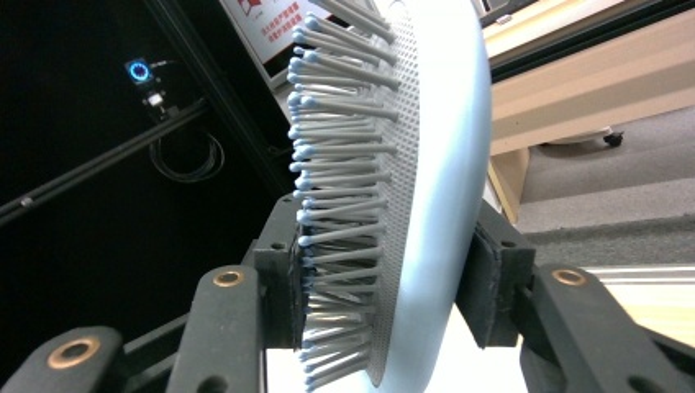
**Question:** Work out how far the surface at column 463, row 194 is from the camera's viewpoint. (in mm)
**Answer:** 73 mm

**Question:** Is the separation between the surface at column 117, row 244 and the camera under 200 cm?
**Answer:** yes

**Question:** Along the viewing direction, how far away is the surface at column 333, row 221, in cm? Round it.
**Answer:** 9 cm

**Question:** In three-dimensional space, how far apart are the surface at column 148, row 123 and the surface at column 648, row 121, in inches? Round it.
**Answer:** 80 in

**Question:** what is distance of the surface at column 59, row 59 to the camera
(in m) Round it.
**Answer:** 1.07 m

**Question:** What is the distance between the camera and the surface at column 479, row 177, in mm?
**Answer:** 73 mm

